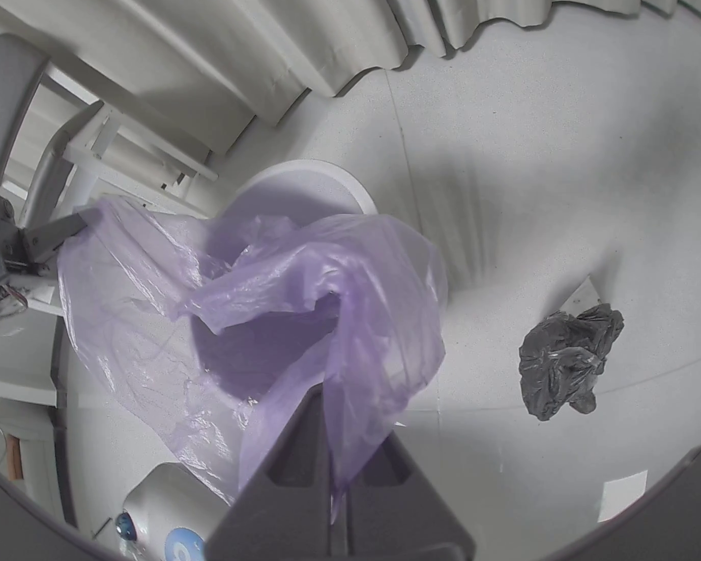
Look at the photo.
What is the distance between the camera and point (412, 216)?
Approx. 422 millimeters
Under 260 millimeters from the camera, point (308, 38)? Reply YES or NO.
NO
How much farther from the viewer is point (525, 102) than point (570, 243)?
Approx. 57 millimeters
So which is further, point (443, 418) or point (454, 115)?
Point (454, 115)
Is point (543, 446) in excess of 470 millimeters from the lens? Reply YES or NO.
NO
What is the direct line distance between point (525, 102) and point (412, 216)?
Approx. 305 millimeters
